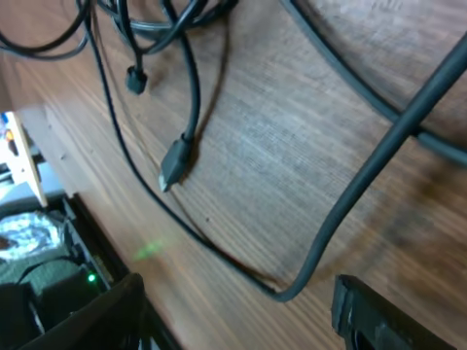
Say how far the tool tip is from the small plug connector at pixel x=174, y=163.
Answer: Approx. 3.5 inches
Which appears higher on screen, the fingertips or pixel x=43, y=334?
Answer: The fingertips
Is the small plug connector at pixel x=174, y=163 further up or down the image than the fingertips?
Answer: Up
